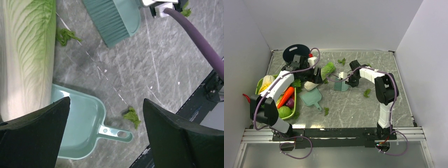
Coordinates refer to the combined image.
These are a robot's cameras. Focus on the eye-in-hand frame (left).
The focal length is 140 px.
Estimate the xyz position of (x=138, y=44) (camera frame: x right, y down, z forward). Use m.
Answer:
(0.068, -0.100, 0.343)

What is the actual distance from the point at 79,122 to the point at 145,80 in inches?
7.78

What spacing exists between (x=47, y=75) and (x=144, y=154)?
0.35 m

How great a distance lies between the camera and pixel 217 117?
0.52 m

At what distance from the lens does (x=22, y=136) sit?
2.77 inches

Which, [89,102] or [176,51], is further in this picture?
[176,51]

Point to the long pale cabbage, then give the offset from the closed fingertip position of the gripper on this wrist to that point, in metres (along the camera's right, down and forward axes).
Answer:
(28,52), offset (-0.109, -0.062, 0.038)

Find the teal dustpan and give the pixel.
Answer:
[80, 129]

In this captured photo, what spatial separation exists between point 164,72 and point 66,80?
0.27 metres

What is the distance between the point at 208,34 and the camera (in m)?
0.45

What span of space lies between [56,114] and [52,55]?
0.14 meters

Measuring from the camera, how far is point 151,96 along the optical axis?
38.1 cm

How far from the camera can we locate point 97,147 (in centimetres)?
33.3

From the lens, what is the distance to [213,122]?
1.693 feet

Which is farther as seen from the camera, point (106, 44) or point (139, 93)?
point (139, 93)

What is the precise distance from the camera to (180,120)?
0.09m

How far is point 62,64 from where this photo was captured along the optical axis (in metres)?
0.28

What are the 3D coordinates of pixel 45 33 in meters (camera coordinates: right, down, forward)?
(-0.097, -0.077, 0.201)

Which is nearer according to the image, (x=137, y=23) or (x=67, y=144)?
(x=67, y=144)
